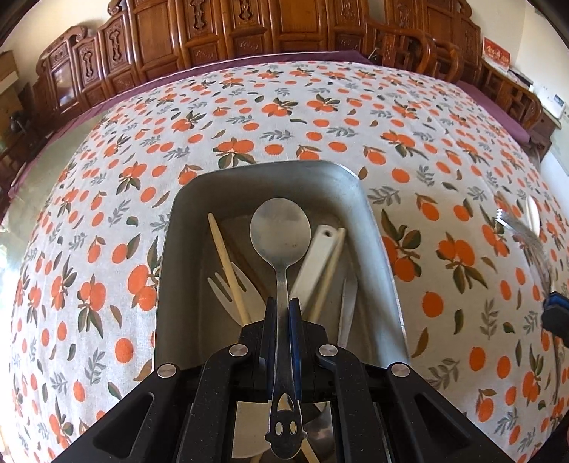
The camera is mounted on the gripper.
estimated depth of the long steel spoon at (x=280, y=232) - 6 inches.
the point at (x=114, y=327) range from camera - 6 inches.
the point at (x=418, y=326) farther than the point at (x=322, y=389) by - 3 inches.
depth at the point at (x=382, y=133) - 10 inches.
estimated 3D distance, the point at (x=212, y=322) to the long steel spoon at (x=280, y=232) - 3 inches.
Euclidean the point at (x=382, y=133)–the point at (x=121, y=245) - 13 inches.
